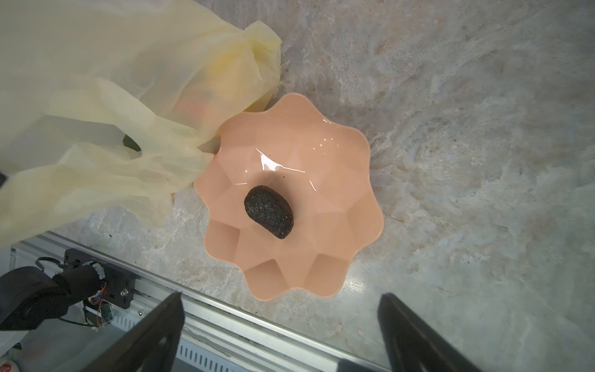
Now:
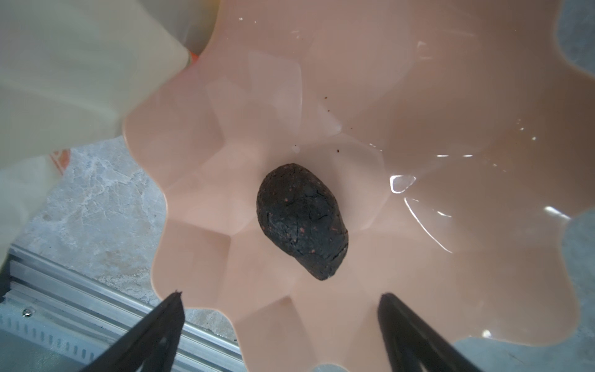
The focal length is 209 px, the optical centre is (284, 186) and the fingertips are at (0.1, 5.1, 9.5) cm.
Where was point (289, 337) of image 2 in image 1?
[274, 279]
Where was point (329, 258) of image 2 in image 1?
[278, 220]
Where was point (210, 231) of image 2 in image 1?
[229, 226]
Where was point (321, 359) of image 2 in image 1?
[291, 286]
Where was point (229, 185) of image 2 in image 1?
[235, 203]
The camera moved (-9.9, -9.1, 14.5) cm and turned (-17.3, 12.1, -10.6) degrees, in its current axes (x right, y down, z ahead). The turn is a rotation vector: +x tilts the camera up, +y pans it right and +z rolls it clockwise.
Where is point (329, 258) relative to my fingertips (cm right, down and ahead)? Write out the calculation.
Same point in image 1: (278, 220)
Lens distortion: small
Without the rotation = (278, 220) rotated by (17.3, -12.1, 10.6) degrees = (232, 151)
Parallax in y = 151 - 258 = -107 px
Pixels from centre = 151 - 186 = -35 px
Depth = (focal length · move down - pixels from centre · move ahead) / parallax = (209 · (-9.1) - (-35) · 14.5) / (-107) = (-1901.9 - (-507.5)) / (-107) = -1394.4 / (-107) = 13.0 cm
Right of the camera ≈ 2.8 cm
Down from the camera ≈ 4.2 cm
From the fingertips = (right, down, depth) - fingertips = (2.8, 4.2, 13.0) - (0.1, 5.1, 9.5) = (2.7, -0.9, 3.5) cm
Between the fingers? no
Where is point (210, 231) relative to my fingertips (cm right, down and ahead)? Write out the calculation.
Same point in image 1: (229, 226)
Lens distortion: small
Without the rotation = (229, 226) rotated by (17.3, -12.1, 10.6) degrees = (177, 147)
Parallax in y = 147 - 231 = -84 px
Pixels from centre = 147 - 186 = -39 px
Depth = (focal length · move down - pixels from centre · move ahead) / parallax = (209 · (-9.1) - (-39) · 14.5) / (-84) = (-1901.9 - (-565.5)) / (-84) = -1336.4 / (-84) = 15.9 cm
Right of the camera ≈ -5.6 cm
Down from the camera ≈ 3.2 cm
From the fingertips = (right, down, depth) - fingertips = (-5.6, 3.2, 15.9) - (0.1, 5.1, 9.5) = (-5.7, -1.9, 6.4) cm
Between the fingers? no
